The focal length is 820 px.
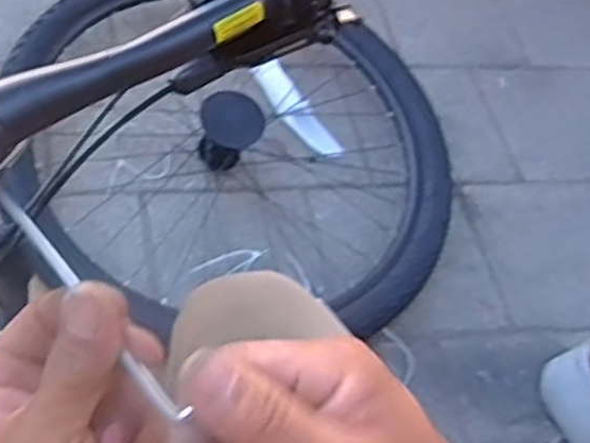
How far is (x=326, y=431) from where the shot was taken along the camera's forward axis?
30.9cm

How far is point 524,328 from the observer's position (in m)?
1.249

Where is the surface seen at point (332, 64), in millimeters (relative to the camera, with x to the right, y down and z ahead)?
(53, -247, 1303)

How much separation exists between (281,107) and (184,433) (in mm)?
970

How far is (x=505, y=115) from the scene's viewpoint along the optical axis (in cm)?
142.0

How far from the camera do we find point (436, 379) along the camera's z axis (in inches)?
44.80

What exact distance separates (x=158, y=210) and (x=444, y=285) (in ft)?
1.357

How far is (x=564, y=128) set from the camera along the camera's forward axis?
1.470 metres

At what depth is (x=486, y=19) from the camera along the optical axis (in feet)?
5.068

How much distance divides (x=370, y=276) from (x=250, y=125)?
0.835 feet

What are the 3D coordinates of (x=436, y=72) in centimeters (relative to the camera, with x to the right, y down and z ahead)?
(22.9, -25.3, 143.8)

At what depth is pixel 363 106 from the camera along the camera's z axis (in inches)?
50.85

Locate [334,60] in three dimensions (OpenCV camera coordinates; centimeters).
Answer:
(5.6, -25.3, 130.1)

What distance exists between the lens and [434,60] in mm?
1479

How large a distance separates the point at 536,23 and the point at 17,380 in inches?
55.79

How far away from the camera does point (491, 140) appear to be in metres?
1.388

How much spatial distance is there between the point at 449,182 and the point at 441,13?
1.346 ft
